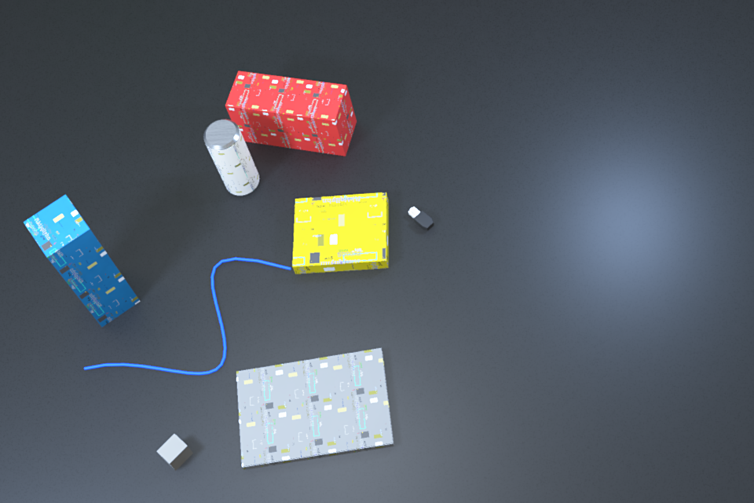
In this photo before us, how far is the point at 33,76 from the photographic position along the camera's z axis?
2.060 m

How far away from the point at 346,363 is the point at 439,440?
0.169 metres

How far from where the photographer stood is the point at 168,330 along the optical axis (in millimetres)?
1793

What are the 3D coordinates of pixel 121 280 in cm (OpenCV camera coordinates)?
(-36.1, 4.2, 175.9)

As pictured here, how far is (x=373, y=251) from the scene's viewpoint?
1779 millimetres

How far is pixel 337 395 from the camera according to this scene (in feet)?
5.555

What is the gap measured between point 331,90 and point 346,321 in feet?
1.136

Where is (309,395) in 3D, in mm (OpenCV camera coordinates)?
(-92, 197, 1699)

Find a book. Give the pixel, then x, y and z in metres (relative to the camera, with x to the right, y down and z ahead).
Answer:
(313,409), at (-0.086, 0.214, 1.689)

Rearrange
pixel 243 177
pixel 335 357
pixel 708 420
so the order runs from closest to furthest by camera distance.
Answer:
pixel 708 420, pixel 335 357, pixel 243 177

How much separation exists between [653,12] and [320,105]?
0.549 meters

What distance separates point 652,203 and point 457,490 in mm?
503

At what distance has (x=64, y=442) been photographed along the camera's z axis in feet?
5.680

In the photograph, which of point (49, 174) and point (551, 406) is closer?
point (551, 406)

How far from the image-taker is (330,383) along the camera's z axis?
5.589 ft

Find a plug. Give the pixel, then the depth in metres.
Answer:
(421, 218), 1.807 metres

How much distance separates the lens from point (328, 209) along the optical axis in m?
1.824

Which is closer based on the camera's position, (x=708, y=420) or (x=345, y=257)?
(x=708, y=420)

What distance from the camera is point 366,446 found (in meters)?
1.652
